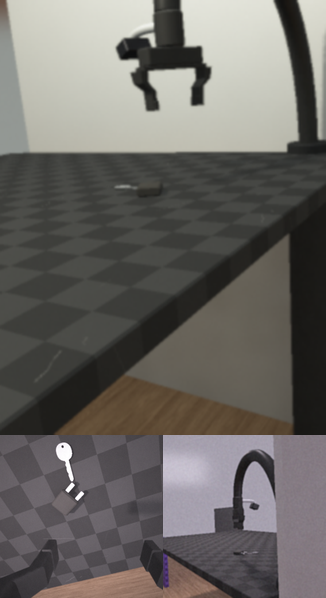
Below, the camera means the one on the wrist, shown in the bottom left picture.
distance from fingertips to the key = 15.8 centimeters.
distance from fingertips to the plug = 12.2 centimeters.
